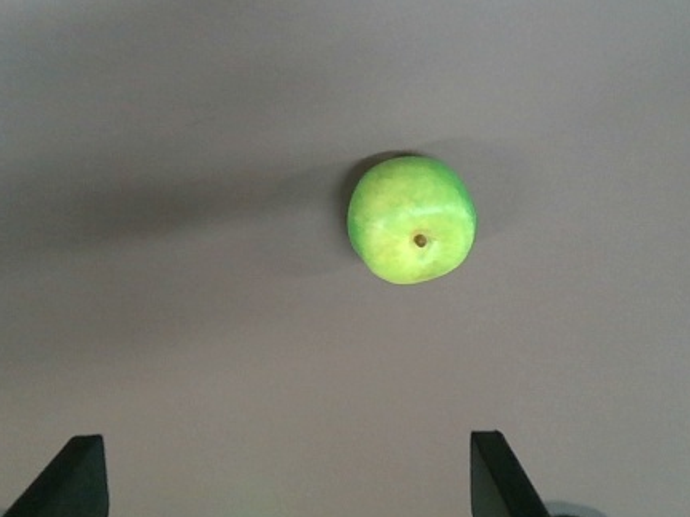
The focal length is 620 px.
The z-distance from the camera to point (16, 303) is 43.9cm.
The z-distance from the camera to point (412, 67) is 39.4cm.
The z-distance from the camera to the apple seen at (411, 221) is 37.8cm.
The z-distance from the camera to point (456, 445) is 56.2cm.
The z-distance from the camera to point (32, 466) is 51.3cm.
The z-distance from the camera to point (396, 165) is 39.3cm.
